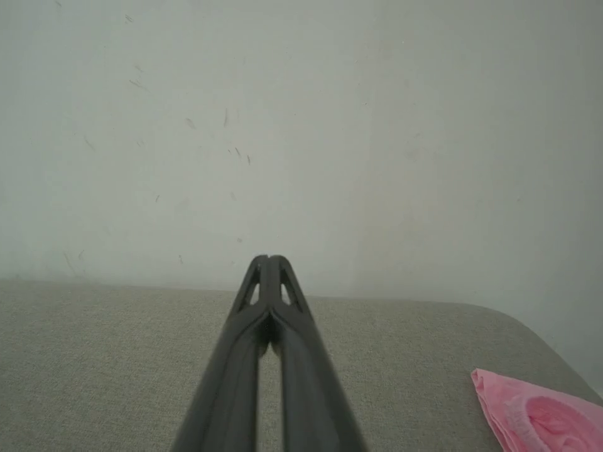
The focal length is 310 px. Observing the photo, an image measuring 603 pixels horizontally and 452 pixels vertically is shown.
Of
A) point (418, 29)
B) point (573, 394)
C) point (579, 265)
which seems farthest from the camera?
point (579, 265)

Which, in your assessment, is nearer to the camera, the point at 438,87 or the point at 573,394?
the point at 573,394

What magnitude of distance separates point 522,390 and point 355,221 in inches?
12.73

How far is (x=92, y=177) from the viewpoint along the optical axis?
54.8cm

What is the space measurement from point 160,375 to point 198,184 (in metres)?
0.34

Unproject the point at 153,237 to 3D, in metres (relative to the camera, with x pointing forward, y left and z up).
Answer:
(0.589, 0.294, -0.024)

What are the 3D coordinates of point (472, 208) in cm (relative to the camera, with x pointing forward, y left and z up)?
(53.3, -27.7, 2.8)

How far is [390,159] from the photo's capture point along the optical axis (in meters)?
0.51

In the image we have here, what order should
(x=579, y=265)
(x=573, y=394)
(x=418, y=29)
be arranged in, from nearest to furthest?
(x=573, y=394) < (x=418, y=29) < (x=579, y=265)

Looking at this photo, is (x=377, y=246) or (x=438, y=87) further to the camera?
(x=377, y=246)

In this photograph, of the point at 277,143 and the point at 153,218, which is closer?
the point at 277,143

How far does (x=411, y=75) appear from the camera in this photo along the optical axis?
1.519 feet

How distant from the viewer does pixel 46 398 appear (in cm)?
25.9

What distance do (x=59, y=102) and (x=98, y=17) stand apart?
16.2 cm

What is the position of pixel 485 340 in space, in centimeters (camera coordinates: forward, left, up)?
(40.1, -22.6, -14.2)

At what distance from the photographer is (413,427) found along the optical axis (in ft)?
0.89

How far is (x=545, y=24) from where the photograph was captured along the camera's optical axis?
433mm

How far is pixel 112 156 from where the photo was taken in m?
0.53

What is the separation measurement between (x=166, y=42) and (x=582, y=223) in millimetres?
729

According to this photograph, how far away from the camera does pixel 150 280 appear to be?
62.7cm

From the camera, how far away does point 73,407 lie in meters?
0.25

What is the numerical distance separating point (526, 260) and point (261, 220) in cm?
46.4

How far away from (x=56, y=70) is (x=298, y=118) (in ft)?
1.39
